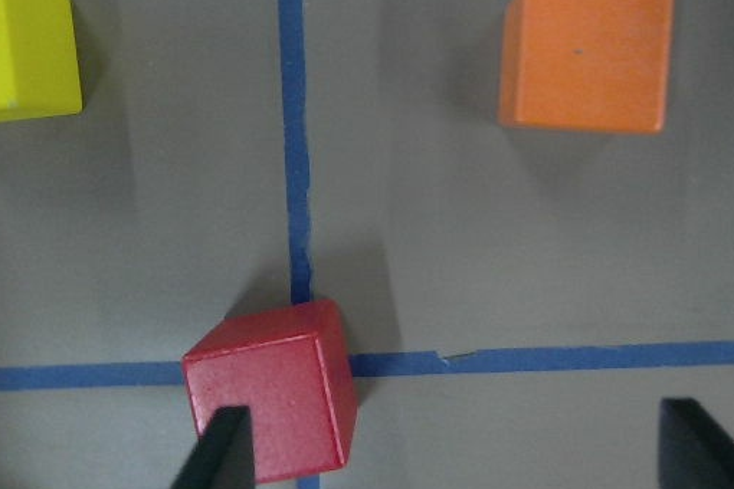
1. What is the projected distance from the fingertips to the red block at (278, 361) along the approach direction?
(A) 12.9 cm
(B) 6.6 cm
(B) 6.6 cm
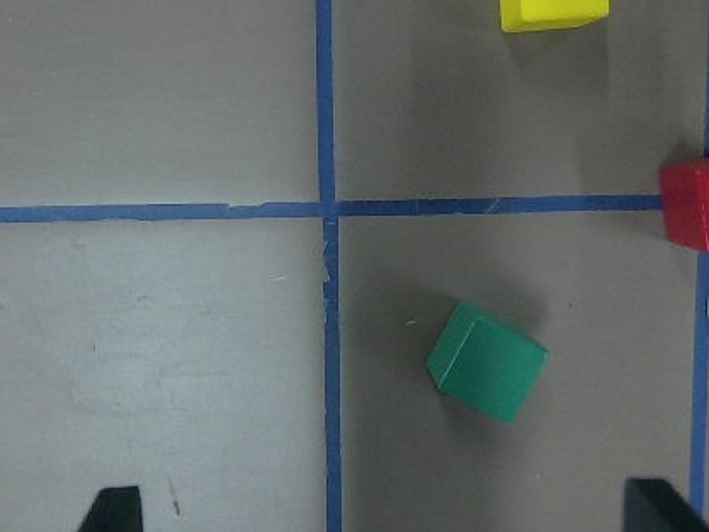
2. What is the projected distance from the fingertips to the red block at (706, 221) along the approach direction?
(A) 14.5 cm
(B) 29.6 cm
(B) 29.6 cm
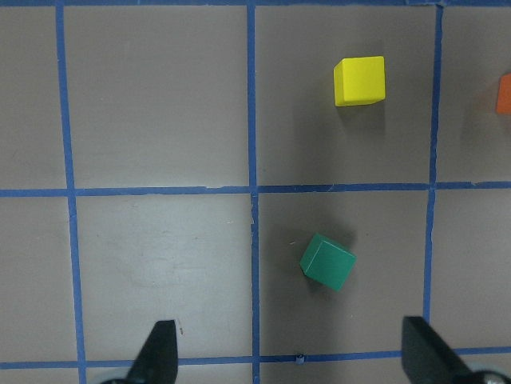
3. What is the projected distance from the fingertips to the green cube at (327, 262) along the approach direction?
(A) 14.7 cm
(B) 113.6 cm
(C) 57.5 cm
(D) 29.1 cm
(D) 29.1 cm
